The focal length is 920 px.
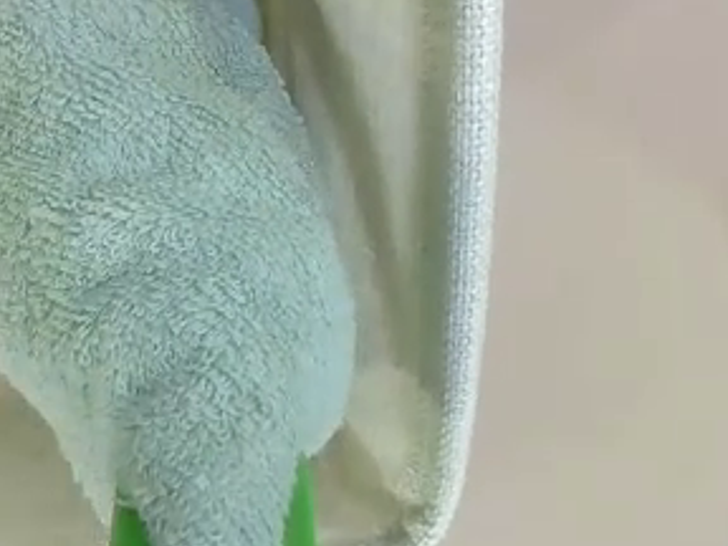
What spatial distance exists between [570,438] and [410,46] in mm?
308

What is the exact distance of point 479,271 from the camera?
0.517 feet

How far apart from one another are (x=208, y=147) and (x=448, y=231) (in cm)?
4.2

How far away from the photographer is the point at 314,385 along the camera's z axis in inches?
5.76

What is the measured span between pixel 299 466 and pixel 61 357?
4.1cm

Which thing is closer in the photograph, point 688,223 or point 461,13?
point 461,13

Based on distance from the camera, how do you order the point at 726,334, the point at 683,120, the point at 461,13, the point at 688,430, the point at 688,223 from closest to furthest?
the point at 461,13 < the point at 683,120 < the point at 688,223 < the point at 726,334 < the point at 688,430

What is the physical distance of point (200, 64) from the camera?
15.3 cm

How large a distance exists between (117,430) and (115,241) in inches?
1.17

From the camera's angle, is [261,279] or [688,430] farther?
[688,430]

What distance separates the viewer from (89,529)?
0.668 feet

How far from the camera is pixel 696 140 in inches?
13.61

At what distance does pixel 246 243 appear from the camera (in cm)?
14.5

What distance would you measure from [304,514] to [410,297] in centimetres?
5.4

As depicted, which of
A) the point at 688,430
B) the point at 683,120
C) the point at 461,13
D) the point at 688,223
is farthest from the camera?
the point at 688,430

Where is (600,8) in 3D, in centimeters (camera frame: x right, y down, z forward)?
(8.3, -8.9, 29.9)

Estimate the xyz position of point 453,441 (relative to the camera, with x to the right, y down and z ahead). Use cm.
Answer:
(1.8, 3.3, 17.8)

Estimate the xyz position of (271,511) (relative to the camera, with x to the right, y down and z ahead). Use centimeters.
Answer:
(-1.3, 3.4, 12.8)

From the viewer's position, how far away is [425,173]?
156 mm

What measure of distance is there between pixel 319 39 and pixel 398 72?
28 millimetres

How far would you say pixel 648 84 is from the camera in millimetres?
323

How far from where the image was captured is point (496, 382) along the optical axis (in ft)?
1.253

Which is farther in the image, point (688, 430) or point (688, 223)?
point (688, 430)
